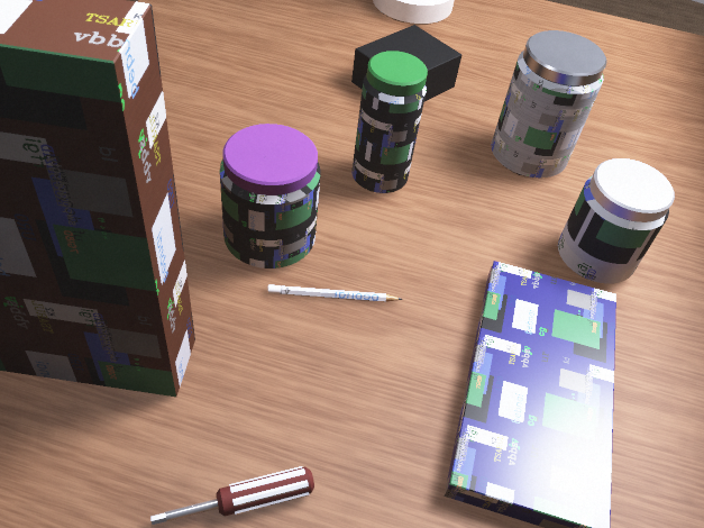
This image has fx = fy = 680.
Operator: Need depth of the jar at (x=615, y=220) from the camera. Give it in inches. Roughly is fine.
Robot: approx. 24 inches
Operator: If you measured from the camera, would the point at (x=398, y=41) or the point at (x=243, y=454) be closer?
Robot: the point at (x=243, y=454)
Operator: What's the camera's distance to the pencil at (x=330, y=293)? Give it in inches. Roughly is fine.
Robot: approx. 24 inches
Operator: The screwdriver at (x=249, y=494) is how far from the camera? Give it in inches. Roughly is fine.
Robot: approx. 18 inches
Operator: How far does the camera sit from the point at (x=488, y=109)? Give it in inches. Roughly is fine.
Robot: approx. 33 inches
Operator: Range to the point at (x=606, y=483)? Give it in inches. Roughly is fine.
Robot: approx. 20 inches
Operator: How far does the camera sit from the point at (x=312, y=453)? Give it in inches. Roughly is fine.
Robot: approx. 20 inches
